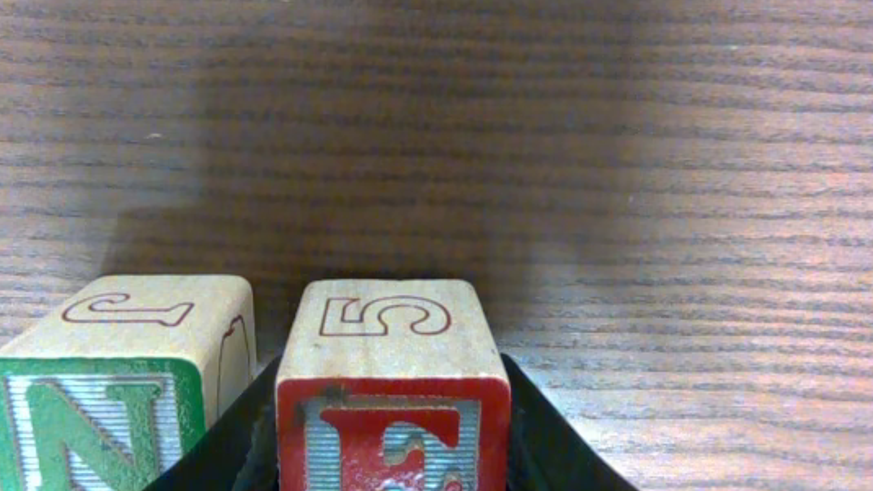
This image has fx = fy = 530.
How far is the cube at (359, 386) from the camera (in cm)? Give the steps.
True size ≈ 3.0 cm
Edge pixels: (276, 386), (508, 386)
Size in the image = 508 − 276 = 232 px
Depth = focal length × true size ÷ size in the image = 530 × 3.0 ÷ 232 = 6.9 cm
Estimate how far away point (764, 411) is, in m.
0.106
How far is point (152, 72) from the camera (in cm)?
9.0
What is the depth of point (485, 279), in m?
0.099
